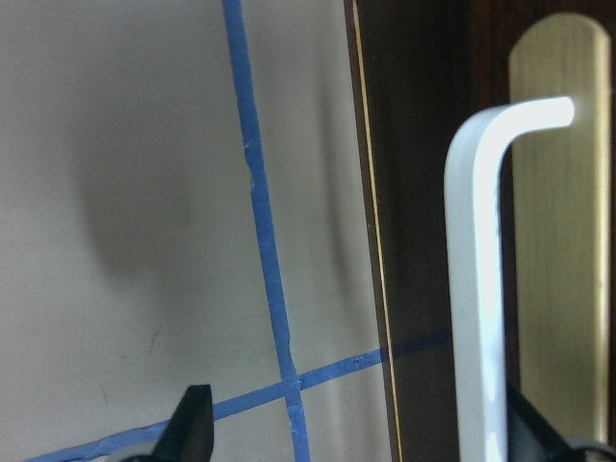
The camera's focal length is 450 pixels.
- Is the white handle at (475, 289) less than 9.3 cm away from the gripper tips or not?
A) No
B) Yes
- B
